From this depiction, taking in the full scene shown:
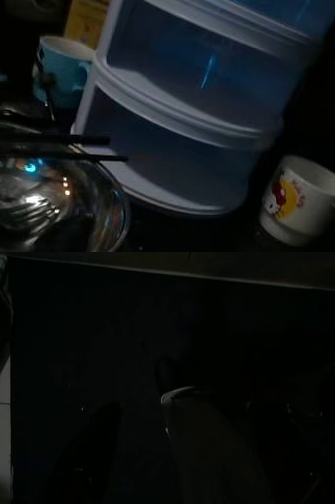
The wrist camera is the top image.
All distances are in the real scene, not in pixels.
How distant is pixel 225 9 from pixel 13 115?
0.27 meters

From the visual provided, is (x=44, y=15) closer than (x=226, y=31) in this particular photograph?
No

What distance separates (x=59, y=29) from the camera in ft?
2.05

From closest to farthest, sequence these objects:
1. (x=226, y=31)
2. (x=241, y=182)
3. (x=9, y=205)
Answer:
(x=9, y=205)
(x=226, y=31)
(x=241, y=182)

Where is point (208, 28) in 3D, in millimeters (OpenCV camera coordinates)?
(37, -87, 381)

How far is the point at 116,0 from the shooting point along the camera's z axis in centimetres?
42.8

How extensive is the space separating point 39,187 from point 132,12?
8.39 inches

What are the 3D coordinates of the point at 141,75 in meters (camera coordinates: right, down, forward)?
(-0.027, -0.053, 0.448)

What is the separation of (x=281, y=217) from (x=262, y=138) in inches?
3.81

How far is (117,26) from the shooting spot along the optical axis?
435 millimetres

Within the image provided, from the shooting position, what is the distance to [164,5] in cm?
38.6

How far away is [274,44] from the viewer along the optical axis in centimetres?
39.6

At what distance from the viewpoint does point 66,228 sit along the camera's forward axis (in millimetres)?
93

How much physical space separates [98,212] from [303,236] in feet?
0.90

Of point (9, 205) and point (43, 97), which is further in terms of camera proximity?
point (43, 97)

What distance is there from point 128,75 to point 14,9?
244 millimetres

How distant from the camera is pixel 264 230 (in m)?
0.48

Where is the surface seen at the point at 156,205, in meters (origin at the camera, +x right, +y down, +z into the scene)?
(-0.012, 0.086, 0.449)

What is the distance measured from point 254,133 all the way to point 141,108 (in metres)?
0.12

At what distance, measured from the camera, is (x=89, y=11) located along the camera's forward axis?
0.61 meters

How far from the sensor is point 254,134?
428 millimetres

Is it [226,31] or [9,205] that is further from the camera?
[226,31]

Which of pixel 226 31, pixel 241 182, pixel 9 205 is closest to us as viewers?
pixel 9 205
